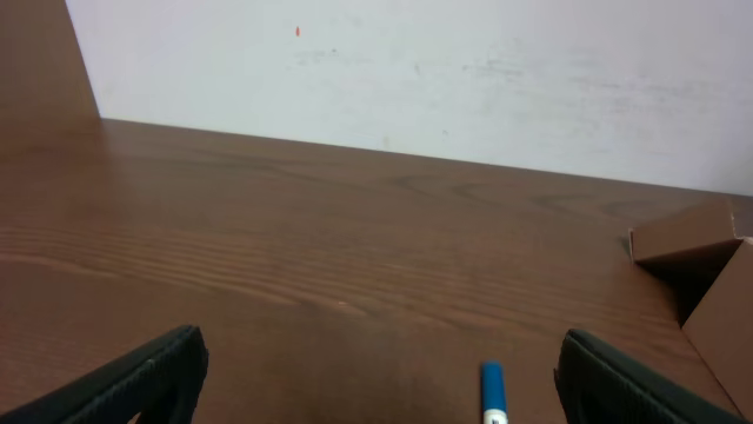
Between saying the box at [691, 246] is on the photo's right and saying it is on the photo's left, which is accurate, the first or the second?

the first

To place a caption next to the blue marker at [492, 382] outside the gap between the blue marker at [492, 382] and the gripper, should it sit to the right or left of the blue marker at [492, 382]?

right

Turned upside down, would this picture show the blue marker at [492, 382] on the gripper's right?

no

